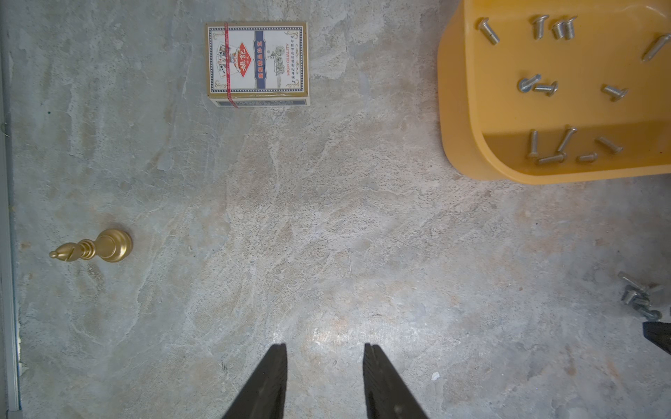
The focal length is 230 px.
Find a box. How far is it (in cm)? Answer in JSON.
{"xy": [262, 76], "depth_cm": 19.9}
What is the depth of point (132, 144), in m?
0.218
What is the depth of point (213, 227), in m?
0.222
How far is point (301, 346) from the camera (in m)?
0.227
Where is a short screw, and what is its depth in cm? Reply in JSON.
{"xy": [483, 25], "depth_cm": 20.9}
